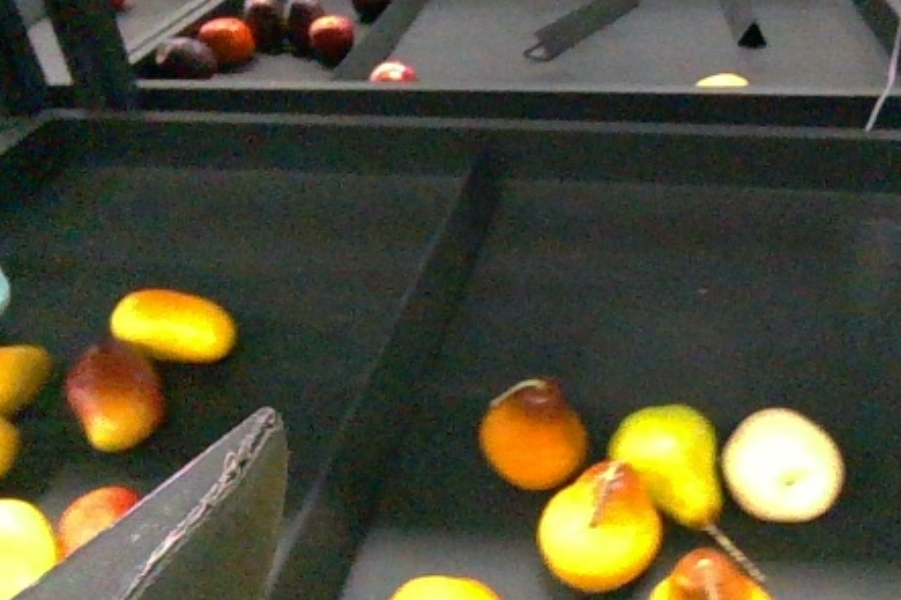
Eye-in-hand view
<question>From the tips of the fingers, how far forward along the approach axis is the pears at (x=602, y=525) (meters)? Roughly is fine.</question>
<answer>0.28 m</answer>
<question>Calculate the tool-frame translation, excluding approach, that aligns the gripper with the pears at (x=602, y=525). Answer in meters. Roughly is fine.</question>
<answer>0.02 m to the right, 0.33 m down</answer>
